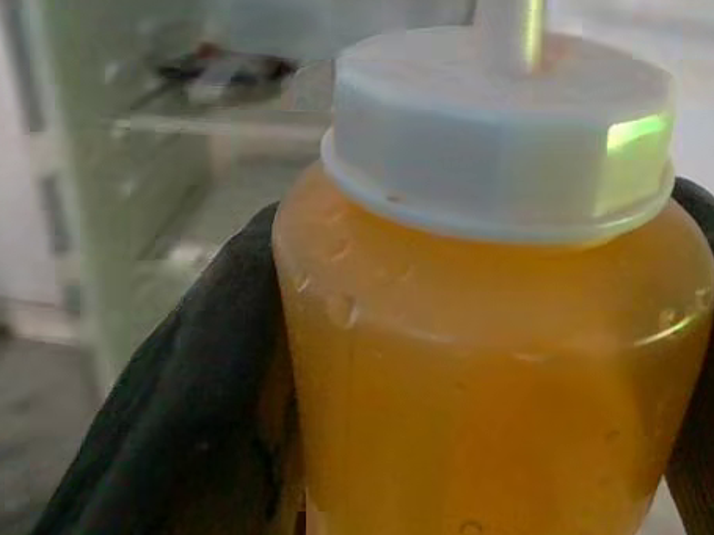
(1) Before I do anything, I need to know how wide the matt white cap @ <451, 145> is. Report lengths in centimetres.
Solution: 1.6 centimetres
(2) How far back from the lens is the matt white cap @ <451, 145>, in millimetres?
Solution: 55 millimetres
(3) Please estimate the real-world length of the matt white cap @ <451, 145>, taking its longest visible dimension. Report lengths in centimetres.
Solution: 3.3 centimetres
